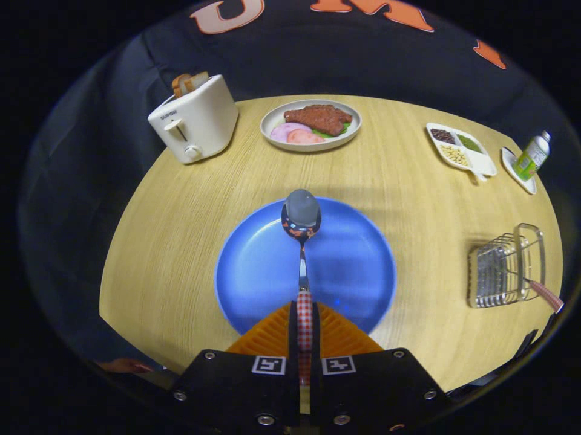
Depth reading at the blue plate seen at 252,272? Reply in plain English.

Its depth is about 231 mm.

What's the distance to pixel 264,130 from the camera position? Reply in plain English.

The depth is 362 mm.

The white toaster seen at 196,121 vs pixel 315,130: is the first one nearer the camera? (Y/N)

Y

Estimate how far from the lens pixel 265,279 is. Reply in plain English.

I'd say 225 mm.

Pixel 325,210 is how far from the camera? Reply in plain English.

It's roughly 244 mm from the lens.

